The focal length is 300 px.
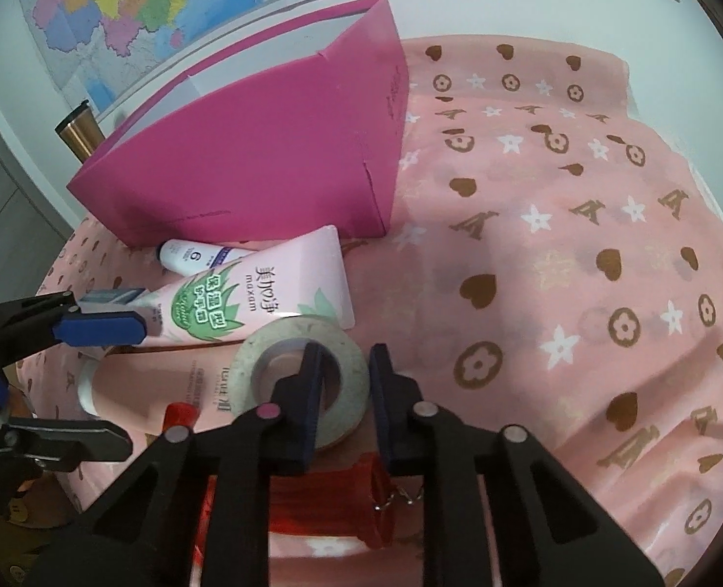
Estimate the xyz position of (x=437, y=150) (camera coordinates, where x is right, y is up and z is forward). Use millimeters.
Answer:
(56, 101, 192)

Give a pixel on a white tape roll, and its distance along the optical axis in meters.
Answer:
(352, 376), 0.113 meters

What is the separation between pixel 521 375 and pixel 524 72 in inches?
11.95

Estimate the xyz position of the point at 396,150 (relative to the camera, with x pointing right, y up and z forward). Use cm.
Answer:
(2.5, 9.6, 18.5)

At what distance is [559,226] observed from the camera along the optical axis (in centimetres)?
13.7

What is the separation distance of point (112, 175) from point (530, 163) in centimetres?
29.3

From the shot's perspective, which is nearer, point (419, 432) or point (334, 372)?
point (419, 432)

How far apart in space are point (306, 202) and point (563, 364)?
14.7 cm

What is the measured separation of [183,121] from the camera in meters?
0.108

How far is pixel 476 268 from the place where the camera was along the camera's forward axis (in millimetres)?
138

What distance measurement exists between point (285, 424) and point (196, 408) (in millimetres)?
67

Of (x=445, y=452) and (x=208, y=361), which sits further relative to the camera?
(x=208, y=361)

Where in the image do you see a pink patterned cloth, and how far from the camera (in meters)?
(551, 264), 0.128 meters

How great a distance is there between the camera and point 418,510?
0.089 metres

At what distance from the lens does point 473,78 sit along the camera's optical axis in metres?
0.242

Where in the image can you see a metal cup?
(80, 130)

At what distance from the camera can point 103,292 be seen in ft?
0.605

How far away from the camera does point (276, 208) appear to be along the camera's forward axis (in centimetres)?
16.0

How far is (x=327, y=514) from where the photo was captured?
0.077 meters

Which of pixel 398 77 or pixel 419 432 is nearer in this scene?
pixel 419 432
